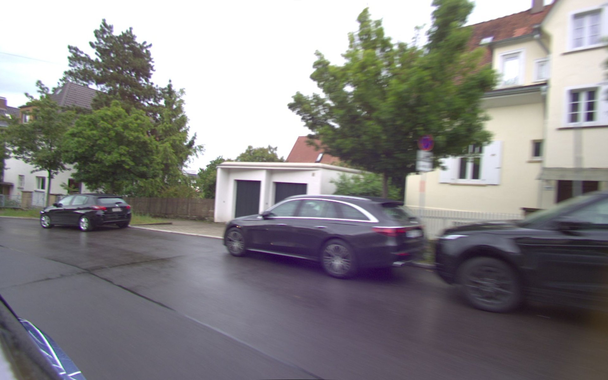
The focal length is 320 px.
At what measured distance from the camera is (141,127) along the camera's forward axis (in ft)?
55.6

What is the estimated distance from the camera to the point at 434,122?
7001mm

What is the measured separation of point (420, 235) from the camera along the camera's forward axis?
225 inches

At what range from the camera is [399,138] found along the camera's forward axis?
7.42 m

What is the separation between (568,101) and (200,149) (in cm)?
2029

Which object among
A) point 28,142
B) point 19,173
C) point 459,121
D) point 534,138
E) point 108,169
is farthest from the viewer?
point 19,173

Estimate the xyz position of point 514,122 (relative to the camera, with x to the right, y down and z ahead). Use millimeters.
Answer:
(7890, -2387, 11604)

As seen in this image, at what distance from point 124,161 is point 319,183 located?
944 centimetres

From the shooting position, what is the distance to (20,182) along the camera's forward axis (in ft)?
97.0

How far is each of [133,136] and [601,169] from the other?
18294mm

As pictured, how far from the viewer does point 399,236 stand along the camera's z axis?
537cm

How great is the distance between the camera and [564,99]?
10.2 metres

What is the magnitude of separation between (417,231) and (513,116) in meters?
8.95

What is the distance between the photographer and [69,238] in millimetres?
10784

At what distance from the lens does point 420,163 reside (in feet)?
25.6

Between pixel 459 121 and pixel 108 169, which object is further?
pixel 108 169

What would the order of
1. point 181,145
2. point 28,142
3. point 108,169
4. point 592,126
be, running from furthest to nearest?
point 181,145 > point 28,142 > point 108,169 > point 592,126

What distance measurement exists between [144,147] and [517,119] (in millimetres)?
16416

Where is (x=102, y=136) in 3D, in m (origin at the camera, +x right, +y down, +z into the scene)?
(-9.38, -2.42, 15.03)

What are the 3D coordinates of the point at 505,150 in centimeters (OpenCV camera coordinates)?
(770, -139, 1180)

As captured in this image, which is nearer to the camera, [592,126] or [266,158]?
[592,126]

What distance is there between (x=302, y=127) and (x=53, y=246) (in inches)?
316
